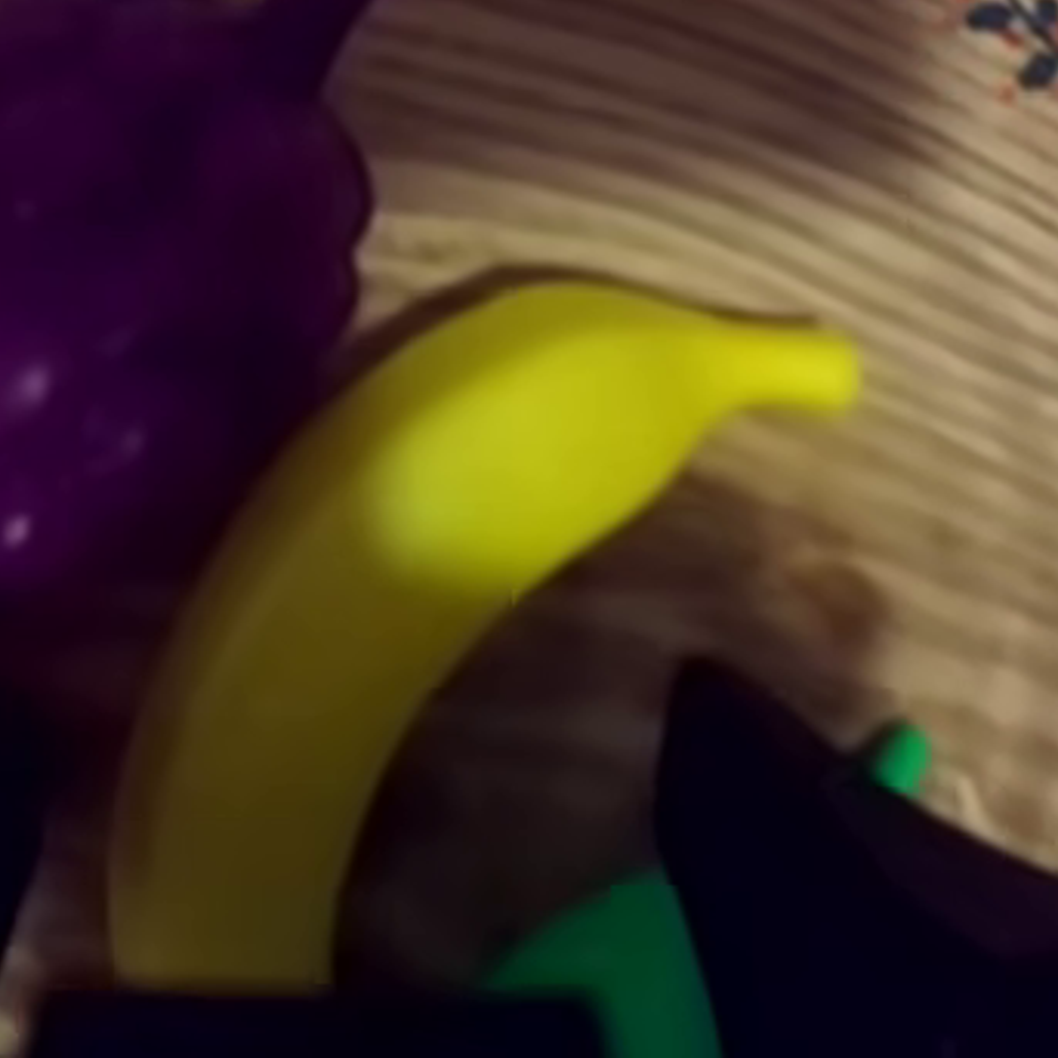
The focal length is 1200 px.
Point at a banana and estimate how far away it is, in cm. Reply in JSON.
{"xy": [525, 424], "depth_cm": 13.2}
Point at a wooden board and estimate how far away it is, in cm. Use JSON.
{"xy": [778, 109], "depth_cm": 15.3}
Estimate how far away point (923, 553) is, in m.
0.161
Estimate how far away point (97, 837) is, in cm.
16.7
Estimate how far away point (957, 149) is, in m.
0.150
